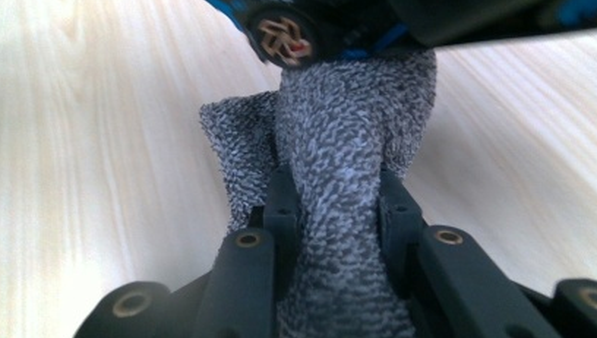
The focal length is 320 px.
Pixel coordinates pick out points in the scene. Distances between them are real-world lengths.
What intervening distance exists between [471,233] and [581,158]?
6.4cm

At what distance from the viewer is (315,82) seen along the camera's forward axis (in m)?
0.09

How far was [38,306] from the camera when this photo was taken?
0.16 meters

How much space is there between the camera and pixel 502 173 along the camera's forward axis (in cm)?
14.7

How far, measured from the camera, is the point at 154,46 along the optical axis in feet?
0.76

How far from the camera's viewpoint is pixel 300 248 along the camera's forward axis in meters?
0.08

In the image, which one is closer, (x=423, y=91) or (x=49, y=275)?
(x=423, y=91)

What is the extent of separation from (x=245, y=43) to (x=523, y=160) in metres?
0.18

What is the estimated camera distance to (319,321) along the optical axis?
7.0 centimetres

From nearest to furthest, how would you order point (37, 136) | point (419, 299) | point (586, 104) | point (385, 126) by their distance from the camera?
point (419, 299) → point (385, 126) → point (586, 104) → point (37, 136)

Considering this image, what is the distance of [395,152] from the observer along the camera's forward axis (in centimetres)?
9.8

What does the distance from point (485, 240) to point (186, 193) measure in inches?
5.72

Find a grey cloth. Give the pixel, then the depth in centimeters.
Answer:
(350, 141), 8.1 centimeters

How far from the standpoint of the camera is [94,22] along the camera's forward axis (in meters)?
0.26

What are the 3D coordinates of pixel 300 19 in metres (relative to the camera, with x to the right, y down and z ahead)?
(0.001, -0.041, 0.088)

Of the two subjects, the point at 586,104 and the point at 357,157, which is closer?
the point at 357,157

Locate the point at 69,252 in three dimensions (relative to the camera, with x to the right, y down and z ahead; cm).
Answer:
(-12.1, 4.4, 16.7)

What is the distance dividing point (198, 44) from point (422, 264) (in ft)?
0.70
